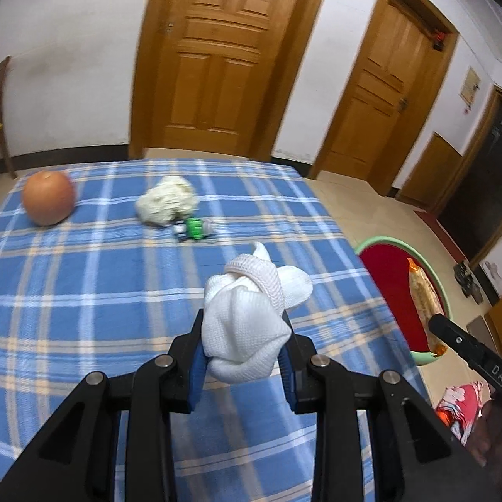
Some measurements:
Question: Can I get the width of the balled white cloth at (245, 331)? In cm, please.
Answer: My estimate is 4.1 cm.

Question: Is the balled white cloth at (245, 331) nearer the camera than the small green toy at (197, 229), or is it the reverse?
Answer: The balled white cloth sits closer.

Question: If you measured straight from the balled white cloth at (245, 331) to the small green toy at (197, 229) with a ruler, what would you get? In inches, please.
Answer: About 7.4 in.

